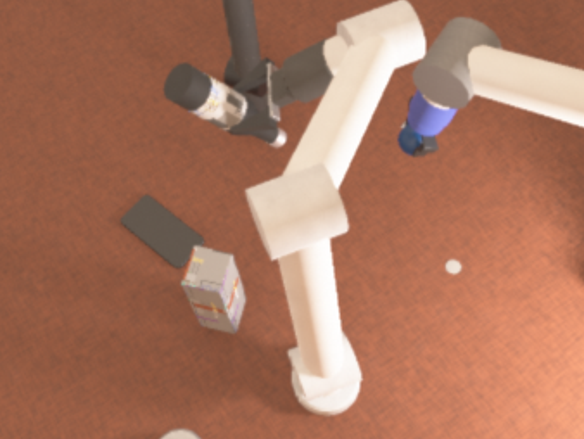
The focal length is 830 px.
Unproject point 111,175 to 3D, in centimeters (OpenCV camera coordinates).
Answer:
(-35.8, -8.7, 162.3)

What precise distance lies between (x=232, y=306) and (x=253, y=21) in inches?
18.85

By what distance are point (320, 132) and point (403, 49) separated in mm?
200

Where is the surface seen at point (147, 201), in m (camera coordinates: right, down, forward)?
(-0.277, -0.034, 1.582)

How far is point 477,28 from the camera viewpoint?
1.22m

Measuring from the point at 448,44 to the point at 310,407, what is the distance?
2.003ft

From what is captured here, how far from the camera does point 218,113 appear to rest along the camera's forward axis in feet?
3.98

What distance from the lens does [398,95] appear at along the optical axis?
1.66 meters

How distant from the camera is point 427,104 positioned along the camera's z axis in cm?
130.7

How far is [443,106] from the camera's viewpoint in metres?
1.27

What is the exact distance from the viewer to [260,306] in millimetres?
1484

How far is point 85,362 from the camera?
145.8 centimetres

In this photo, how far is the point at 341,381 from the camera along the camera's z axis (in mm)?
1301

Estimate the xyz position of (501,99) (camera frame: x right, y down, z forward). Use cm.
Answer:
(29.6, -17.1, 119.7)

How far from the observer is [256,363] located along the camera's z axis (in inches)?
56.69
